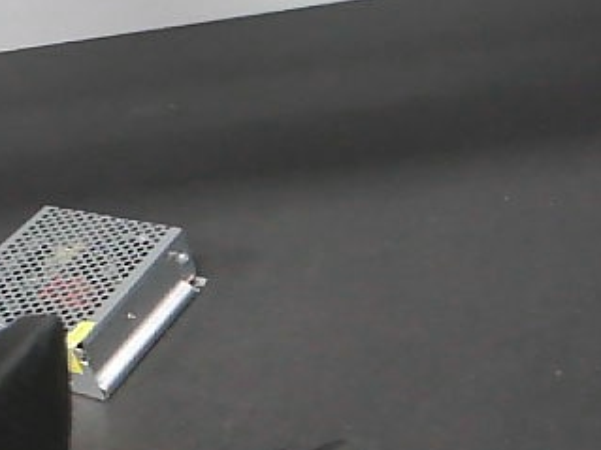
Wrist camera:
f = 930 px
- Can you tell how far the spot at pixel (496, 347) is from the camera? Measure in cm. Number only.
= 47.7
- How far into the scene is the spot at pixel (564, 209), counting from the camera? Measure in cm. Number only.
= 55.1
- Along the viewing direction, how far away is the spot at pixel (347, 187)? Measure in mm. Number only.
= 619
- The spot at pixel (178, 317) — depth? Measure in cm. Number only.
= 55.3
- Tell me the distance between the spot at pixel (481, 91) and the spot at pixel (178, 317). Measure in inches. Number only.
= 11.2
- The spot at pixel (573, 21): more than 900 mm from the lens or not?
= nope
